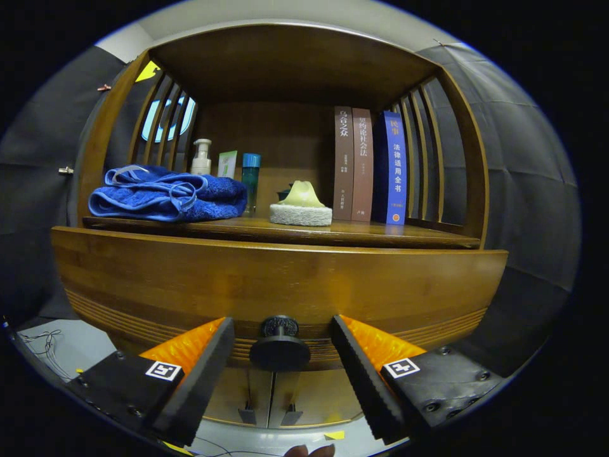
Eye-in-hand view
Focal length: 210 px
As far as I can tell, the drawer at pixel [278, 285] is 137mm from the camera.
The range offset of point [302, 159] beyond point [277, 216] is 287mm.
In this image, the depth of the countertop at pixel [316, 233] is roughly 173mm.
Between point [219, 294] and point [415, 195], the nearer to the camera turns out to be point [219, 294].
Measured from the camera, point [196, 365] is 69mm away.
Taking depth into account, the drawer at pixel [278, 285] and the countertop at pixel [316, 233] are 61mm apart.
